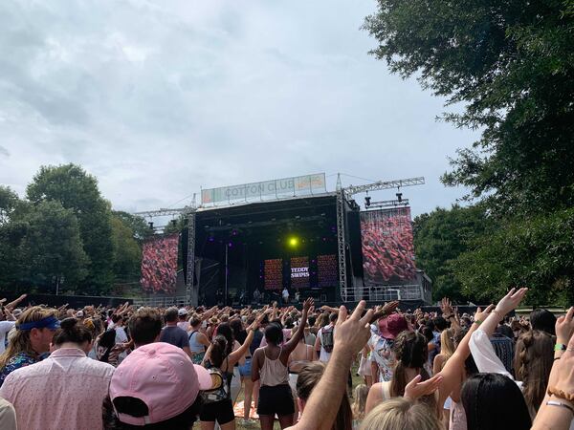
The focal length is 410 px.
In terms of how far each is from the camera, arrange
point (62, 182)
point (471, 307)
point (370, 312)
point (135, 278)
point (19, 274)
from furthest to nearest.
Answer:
1. point (135, 278)
2. point (62, 182)
3. point (19, 274)
4. point (471, 307)
5. point (370, 312)

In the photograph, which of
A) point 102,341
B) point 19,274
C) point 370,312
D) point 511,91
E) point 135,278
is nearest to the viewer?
point 370,312

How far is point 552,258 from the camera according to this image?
270 inches

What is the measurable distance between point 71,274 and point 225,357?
104 feet

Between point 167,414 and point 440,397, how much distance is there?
6.11 feet

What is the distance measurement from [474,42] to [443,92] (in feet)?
5.87

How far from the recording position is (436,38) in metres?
10.3

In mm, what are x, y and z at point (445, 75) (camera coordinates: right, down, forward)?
(4169, -3690, 10750)

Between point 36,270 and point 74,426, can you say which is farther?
point 36,270

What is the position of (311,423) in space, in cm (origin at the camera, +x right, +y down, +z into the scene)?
(8, 73, 142)

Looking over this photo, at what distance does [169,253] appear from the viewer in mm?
27703

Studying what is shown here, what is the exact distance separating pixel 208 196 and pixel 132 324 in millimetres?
23232

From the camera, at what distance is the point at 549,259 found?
687 centimetres

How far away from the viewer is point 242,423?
6.75 metres

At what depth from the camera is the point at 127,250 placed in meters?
49.4

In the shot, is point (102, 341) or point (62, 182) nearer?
point (102, 341)

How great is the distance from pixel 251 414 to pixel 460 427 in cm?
527

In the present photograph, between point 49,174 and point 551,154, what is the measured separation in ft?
135

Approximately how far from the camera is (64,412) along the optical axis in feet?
7.34

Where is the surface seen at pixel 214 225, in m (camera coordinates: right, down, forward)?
(-4.64, 0.65, 26.22)

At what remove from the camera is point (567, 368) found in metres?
1.36

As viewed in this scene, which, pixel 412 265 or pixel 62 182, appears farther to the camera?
pixel 62 182

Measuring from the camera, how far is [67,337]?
251cm
